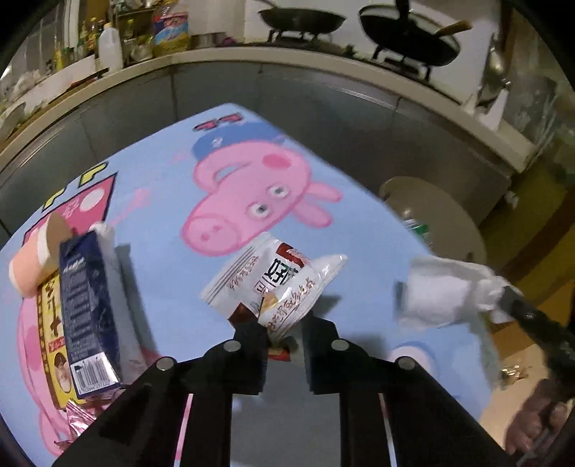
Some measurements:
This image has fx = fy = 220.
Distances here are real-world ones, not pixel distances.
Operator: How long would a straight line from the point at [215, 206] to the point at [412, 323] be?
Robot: 215 millimeters.
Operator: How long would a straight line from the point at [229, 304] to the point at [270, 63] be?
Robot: 611 millimeters.
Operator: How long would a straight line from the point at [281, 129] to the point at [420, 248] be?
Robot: 536 millimeters.
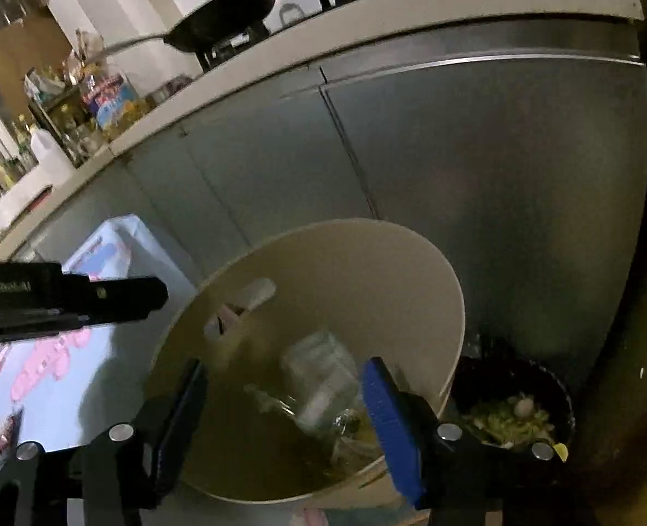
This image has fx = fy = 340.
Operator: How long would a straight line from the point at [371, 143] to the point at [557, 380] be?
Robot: 467 millimeters.
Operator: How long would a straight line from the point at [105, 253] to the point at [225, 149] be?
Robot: 293 millimeters.
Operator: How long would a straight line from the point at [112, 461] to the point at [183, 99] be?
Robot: 581 millimeters.
